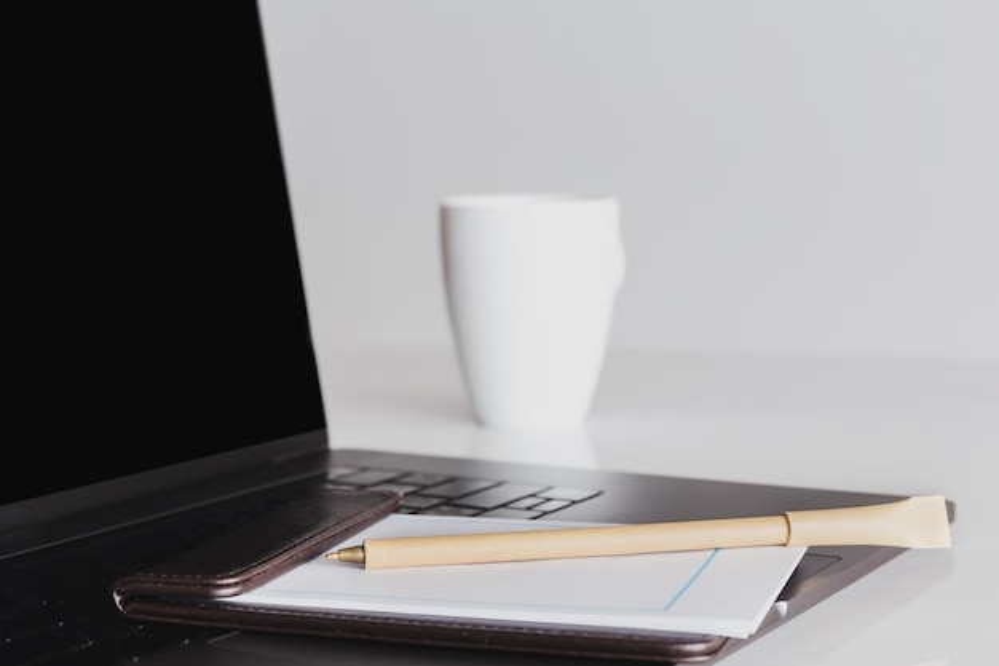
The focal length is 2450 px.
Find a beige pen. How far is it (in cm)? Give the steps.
Position in the image: (671, 539)
Endpoints: (331, 558), (948, 524)
Span in the image = sqrt((948 - 331)**2 + (558 - 524)**2) = 618 px
True span ~ 15.0 cm
Depth = focal length * true span / span in the image = 2450 * 15.0 / 618 = 59.5 cm
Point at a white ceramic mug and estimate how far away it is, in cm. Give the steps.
Position in the image: (532, 301)
Endpoints: (530, 195), (532, 427)
Span in the image = sqrt((532 - 530)**2 + (427 - 195)**2) = 232 px
True span ~ 9.1 cm
Depth = focal length * true span / span in the image = 2450 * 9.1 / 232 = 96.1 cm
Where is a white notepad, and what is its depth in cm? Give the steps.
Position in the image: (548, 586)
Endpoints: (236, 596), (782, 586)
Span in the image = sqrt((782 - 236)**2 + (596 - 586)**2) = 546 px
True span ~ 12.6 cm
Depth = focal length * true span / span in the image = 2450 * 12.6 / 546 = 56.5 cm
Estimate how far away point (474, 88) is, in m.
1.320
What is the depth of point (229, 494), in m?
0.753
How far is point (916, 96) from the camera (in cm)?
115.2
